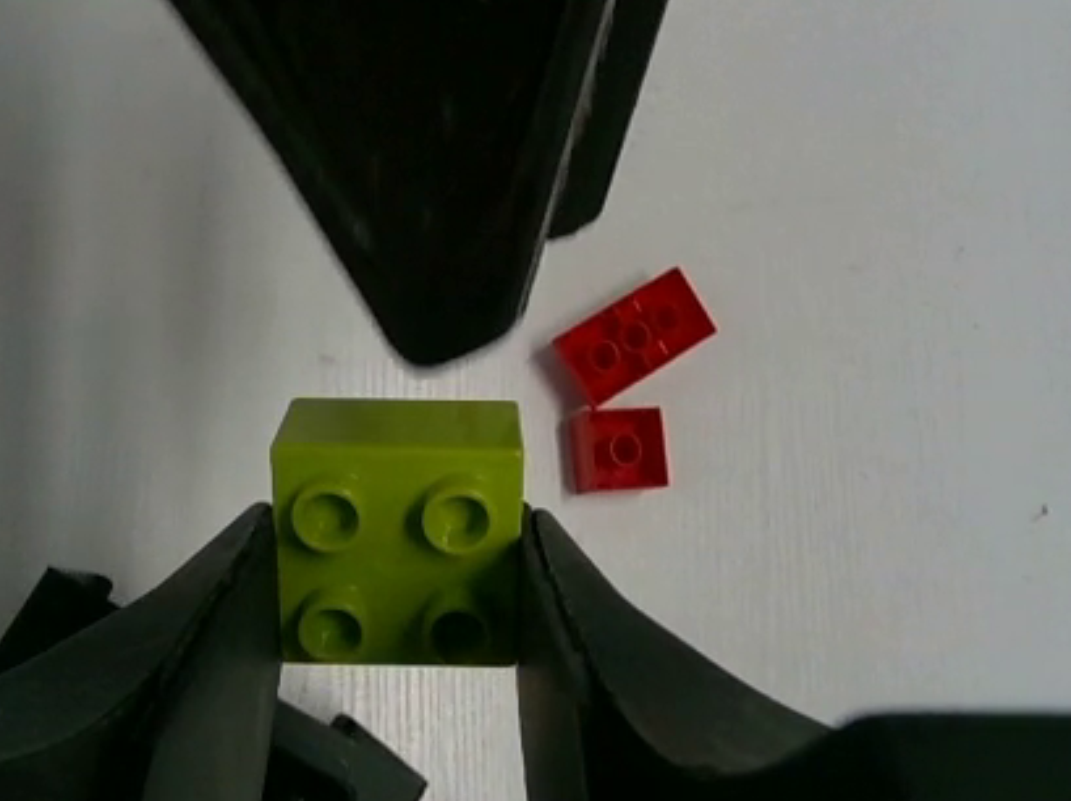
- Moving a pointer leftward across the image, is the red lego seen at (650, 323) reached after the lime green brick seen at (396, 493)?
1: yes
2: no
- 2
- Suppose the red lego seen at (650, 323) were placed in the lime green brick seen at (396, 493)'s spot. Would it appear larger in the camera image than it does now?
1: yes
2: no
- 1
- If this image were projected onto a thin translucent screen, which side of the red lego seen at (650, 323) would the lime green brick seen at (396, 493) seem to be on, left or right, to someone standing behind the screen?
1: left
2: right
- 2
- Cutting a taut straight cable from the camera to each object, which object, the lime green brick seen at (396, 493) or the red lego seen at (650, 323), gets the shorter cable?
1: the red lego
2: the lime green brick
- 2
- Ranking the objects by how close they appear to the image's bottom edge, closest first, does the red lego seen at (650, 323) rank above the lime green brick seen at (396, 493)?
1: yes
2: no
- 2
